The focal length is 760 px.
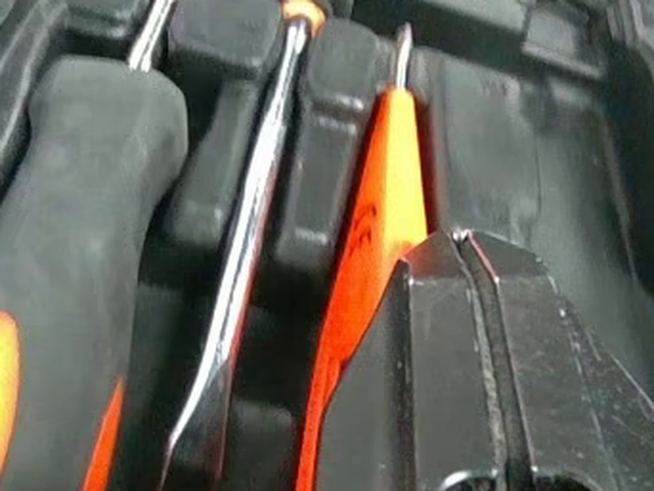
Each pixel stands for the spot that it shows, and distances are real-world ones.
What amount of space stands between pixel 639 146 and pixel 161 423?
0.112 m

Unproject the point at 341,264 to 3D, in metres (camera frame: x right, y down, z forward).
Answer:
(0.002, 0.003, 0.115)

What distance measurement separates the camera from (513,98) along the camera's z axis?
13.6 cm

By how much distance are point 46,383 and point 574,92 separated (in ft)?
0.435

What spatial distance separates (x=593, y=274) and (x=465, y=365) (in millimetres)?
89

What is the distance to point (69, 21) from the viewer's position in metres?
0.120

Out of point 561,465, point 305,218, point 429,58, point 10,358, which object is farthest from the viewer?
point 429,58

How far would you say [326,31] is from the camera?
13.2cm

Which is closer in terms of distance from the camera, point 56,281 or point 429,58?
point 56,281

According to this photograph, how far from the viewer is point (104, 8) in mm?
122

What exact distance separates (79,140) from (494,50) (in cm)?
9.8

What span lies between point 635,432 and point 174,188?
0.076 meters

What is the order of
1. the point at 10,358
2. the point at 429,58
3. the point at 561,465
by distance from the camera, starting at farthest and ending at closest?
the point at 429,58
the point at 10,358
the point at 561,465

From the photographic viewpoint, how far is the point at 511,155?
0.423ft

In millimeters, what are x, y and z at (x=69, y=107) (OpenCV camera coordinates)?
(-34, -18, 103)

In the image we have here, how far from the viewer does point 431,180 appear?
4.83 inches

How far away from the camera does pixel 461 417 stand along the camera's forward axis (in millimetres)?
59

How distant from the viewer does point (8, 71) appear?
0.360 feet

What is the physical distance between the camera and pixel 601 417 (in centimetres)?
6.1

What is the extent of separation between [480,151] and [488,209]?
12 millimetres

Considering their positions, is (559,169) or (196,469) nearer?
(196,469)

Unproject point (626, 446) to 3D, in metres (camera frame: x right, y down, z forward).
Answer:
(0.024, 0.016, 0.060)

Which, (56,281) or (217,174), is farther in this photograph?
(217,174)
